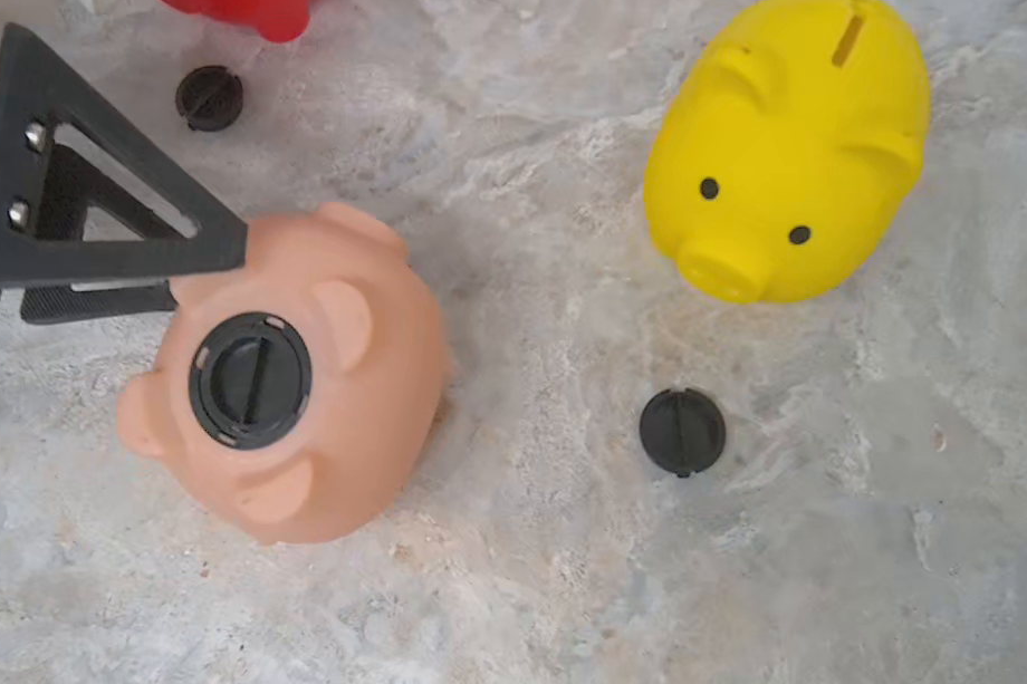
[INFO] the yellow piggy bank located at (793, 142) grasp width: 9.0 cm
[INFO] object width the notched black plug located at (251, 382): 4.3 cm
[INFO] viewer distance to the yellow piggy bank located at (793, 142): 26.7 cm
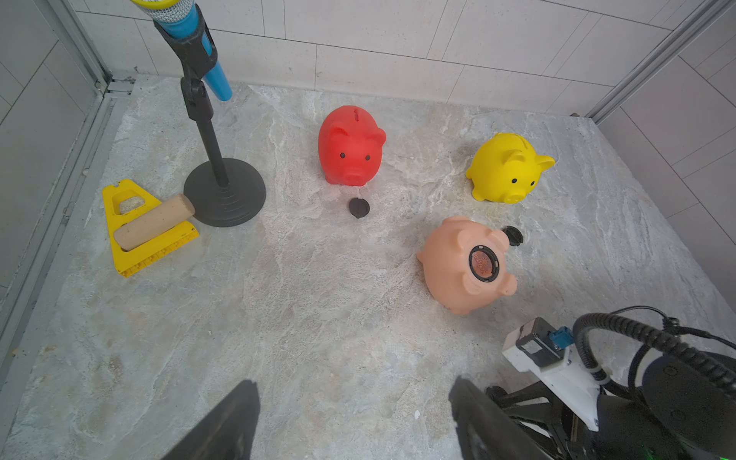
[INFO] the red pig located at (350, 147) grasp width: 9.7 cm
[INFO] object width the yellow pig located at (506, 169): 11.0 cm
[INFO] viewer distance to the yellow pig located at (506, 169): 42.2 cm
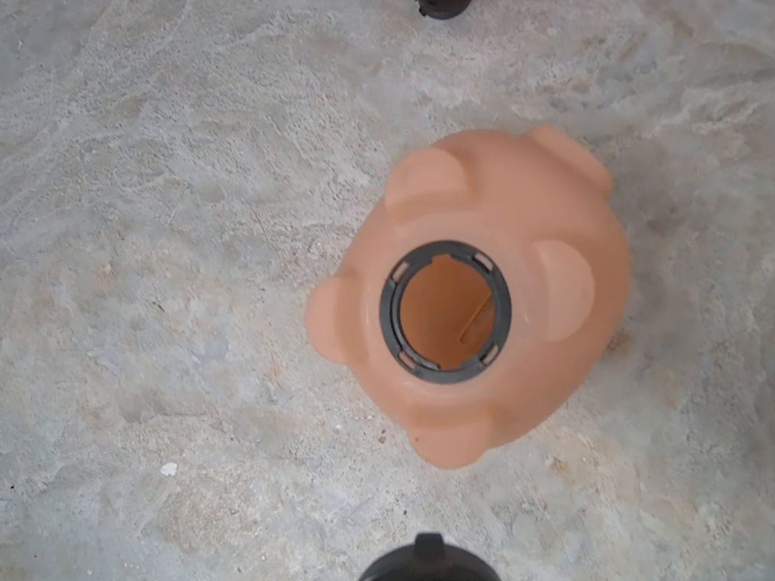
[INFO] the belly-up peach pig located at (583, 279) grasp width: 11.4 cm
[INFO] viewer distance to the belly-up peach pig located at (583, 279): 15.3 cm
